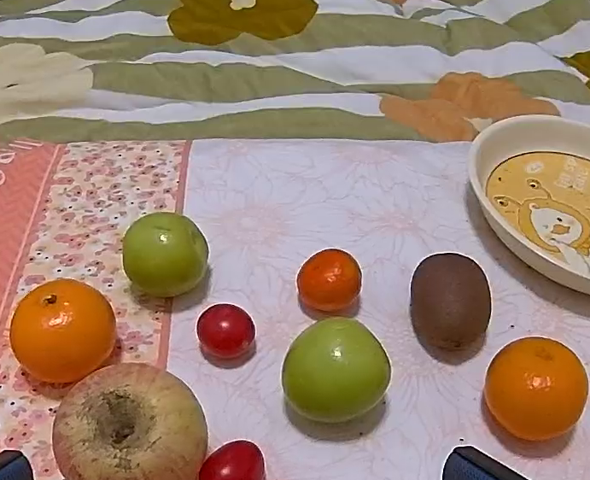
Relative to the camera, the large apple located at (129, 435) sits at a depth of 10.5 in.
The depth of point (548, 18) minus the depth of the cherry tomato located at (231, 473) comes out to 33.3 in.
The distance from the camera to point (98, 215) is 17.9 in.
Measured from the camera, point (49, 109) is 35.1 in away.
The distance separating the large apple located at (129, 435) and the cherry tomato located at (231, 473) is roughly 2.1 in.
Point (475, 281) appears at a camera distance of 14.6 in.
